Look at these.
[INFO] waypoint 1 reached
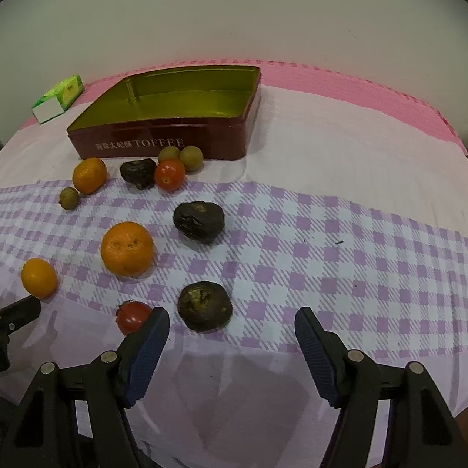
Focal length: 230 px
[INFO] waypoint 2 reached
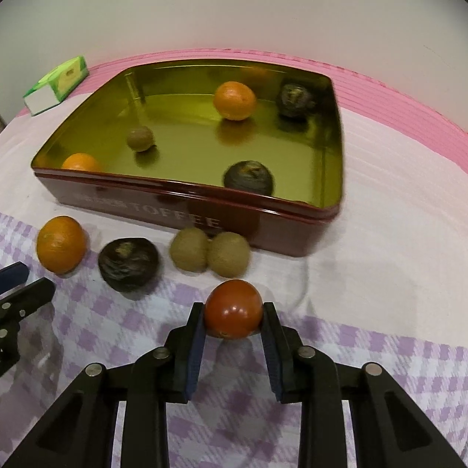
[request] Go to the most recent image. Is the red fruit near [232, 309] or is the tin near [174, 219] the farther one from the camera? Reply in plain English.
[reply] That would be the tin.
